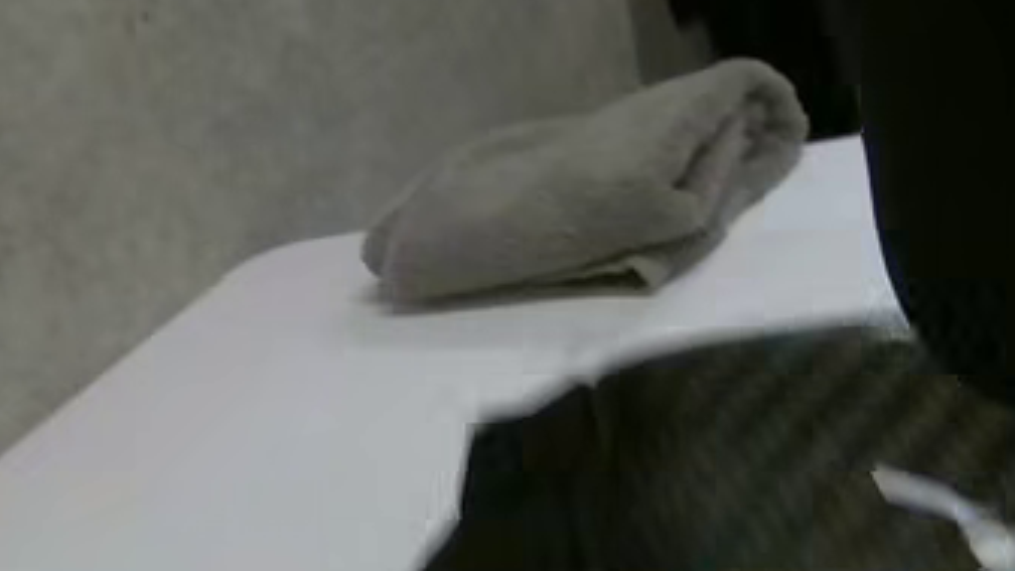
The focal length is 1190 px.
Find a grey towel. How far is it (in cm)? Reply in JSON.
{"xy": [587, 188], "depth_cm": 60.1}
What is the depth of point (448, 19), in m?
1.29
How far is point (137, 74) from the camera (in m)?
0.91
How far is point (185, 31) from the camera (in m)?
0.96
